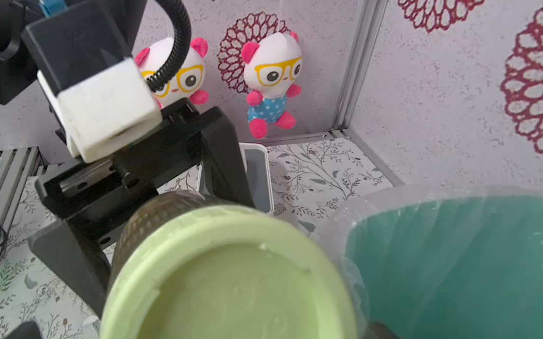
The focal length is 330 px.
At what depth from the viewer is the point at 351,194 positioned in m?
0.663

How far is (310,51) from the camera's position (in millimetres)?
744

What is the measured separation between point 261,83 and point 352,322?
592 mm

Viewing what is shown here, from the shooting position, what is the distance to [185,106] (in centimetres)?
18.5

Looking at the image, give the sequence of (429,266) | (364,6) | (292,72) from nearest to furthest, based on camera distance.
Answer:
(429,266)
(292,72)
(364,6)

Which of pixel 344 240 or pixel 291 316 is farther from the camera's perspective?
pixel 344 240

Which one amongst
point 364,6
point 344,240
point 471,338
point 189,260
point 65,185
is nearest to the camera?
point 189,260

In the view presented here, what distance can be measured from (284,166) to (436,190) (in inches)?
17.68

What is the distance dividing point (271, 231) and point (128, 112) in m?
0.060

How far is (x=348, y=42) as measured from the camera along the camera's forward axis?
2.511 feet

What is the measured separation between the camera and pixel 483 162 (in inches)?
23.12

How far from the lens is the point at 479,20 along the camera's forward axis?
22.06 inches

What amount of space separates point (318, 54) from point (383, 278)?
22.53 inches

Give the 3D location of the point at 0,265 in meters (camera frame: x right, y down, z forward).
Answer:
(-0.410, 0.138, 0.425)

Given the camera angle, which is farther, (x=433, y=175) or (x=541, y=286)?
(x=433, y=175)

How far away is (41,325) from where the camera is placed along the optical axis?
382 millimetres

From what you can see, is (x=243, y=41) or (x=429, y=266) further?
(x=243, y=41)

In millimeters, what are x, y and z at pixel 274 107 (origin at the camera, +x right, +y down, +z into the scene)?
(1, -125, 711)

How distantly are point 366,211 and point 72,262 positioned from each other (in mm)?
185

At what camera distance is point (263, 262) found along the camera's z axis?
0.093m

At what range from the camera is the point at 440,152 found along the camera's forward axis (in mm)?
653

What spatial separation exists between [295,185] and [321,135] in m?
0.217

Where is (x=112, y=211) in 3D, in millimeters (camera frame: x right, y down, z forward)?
(-91, 22, 172)
